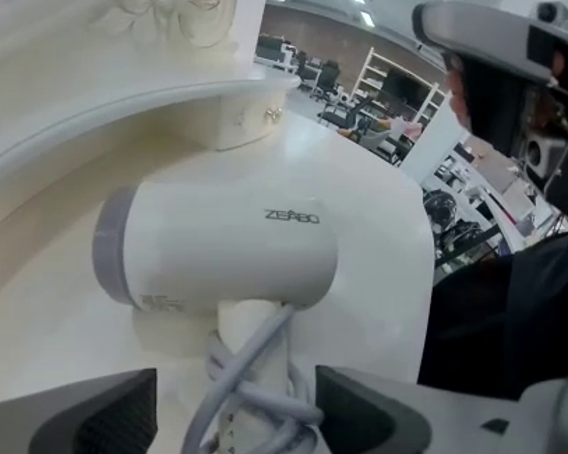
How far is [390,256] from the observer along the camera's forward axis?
225 millimetres

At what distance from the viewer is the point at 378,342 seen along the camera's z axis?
5.81 inches

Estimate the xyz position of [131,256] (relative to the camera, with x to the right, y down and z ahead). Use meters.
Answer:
(-0.061, 0.010, 0.070)

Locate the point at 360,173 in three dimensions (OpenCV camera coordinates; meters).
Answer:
(0.125, -0.088, 0.348)

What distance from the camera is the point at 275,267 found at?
91mm

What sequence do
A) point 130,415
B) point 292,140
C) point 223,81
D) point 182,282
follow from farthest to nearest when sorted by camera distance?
point 292,140 > point 223,81 > point 182,282 > point 130,415

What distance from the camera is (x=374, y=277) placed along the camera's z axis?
0.640 ft

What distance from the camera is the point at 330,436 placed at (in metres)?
0.058

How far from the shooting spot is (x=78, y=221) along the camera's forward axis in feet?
0.439

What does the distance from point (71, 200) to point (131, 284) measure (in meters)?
0.170

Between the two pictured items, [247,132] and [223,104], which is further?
[247,132]

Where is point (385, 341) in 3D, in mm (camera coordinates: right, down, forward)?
(86, 88, 150)

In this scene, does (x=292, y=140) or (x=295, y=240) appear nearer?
(x=295, y=240)

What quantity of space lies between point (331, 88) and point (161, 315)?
20.078 ft

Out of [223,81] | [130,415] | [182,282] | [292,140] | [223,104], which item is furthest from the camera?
[292,140]

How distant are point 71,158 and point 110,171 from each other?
54 mm

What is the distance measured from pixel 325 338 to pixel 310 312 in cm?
2.2

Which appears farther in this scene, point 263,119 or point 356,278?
point 263,119

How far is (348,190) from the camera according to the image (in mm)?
292

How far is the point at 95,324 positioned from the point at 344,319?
6.99 inches

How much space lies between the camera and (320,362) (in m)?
0.123

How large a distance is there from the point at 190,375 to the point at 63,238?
0.158 meters

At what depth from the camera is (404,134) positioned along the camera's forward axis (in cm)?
263.0
